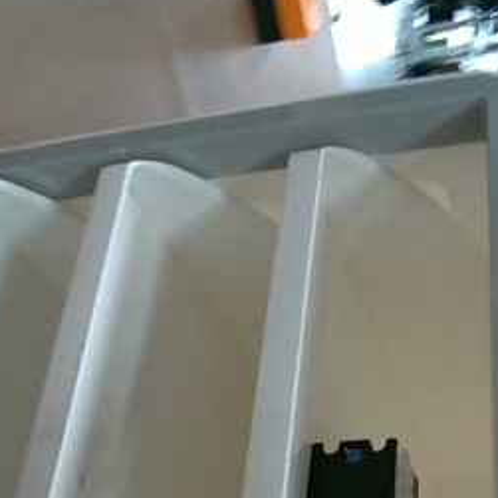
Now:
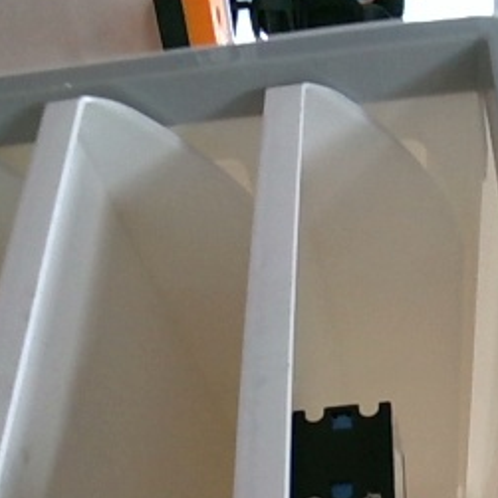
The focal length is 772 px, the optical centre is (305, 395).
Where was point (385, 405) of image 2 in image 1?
[392, 441]
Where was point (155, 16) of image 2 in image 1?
[249, 3]
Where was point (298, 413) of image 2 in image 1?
[316, 446]
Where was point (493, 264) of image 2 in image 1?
out of view
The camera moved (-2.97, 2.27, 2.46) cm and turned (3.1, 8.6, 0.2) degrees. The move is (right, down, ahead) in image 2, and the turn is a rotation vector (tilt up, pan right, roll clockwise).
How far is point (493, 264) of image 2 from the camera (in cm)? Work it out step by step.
In image 1: out of view, so can't triangulate
Depth ≈ 23.7 cm
